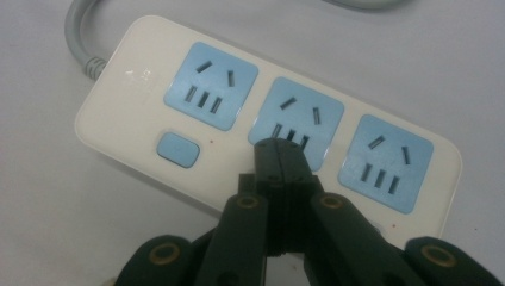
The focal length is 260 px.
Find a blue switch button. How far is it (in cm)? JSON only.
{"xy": [178, 149], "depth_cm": 11.1}
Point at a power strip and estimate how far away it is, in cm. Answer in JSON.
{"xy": [188, 99], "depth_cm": 11.5}
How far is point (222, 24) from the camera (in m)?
0.15
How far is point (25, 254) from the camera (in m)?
0.13
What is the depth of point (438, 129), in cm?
14.2
